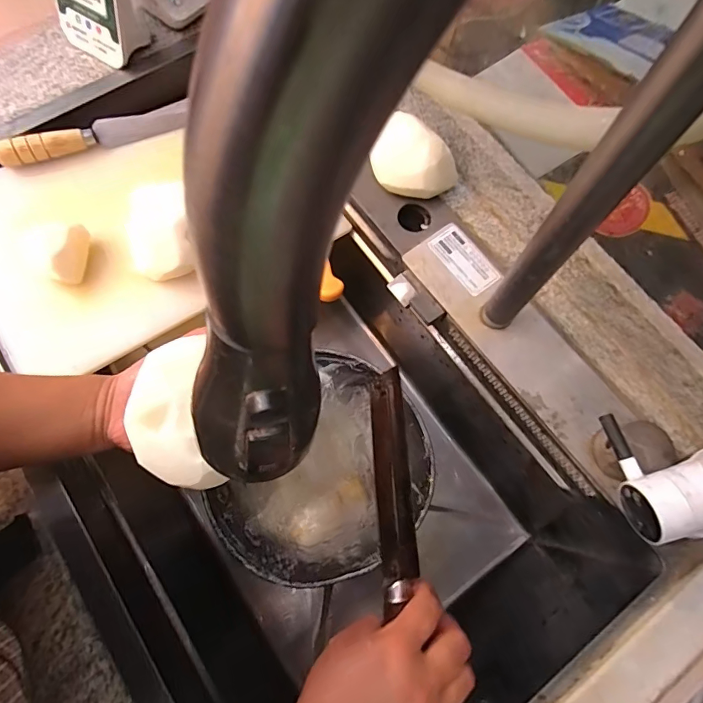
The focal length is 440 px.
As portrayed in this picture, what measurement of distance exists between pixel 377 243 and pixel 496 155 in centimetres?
14.0

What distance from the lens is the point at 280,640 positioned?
551 mm

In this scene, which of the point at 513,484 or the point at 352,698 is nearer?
the point at 352,698

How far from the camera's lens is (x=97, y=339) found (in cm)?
42.7

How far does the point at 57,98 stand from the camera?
0.495 metres

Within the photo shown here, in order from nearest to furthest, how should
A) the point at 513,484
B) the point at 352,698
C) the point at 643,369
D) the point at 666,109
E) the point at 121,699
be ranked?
the point at 666,109
the point at 352,698
the point at 121,699
the point at 643,369
the point at 513,484

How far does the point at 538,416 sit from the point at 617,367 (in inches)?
3.72

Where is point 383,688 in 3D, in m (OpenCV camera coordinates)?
(0.020, 0.207, 0.268)

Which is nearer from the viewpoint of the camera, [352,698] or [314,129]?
[314,129]

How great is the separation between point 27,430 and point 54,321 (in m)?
0.146

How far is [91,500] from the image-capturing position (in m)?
0.433

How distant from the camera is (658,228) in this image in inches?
29.76

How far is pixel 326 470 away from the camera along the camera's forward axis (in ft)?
1.515

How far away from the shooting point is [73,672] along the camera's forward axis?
0.329 meters

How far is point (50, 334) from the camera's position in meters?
0.421

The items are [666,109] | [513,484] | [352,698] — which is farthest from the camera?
[513,484]

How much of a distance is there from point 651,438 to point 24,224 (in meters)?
0.604

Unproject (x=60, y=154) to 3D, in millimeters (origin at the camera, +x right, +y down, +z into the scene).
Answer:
(-324, -220, 489)

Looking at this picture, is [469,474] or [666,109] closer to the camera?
[666,109]

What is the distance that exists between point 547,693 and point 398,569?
0.144m

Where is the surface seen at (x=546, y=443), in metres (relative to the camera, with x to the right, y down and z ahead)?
(0.179, 0.085, 0.402)

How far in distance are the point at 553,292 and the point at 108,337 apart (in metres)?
0.439

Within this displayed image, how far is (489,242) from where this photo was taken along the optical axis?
44.7 centimetres
